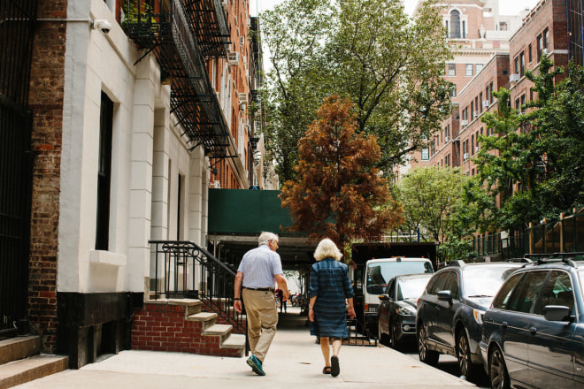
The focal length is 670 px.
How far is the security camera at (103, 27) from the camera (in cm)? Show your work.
Edges: (92, 26), (111, 26)
Actual size ≈ 26.7 cm
Size in pixels = 111 − 92 = 19 px
Distance from the camera = focal length × actual size ÷ size in pixels = 670 × 26.7 ÷ 19 = 941.5 cm
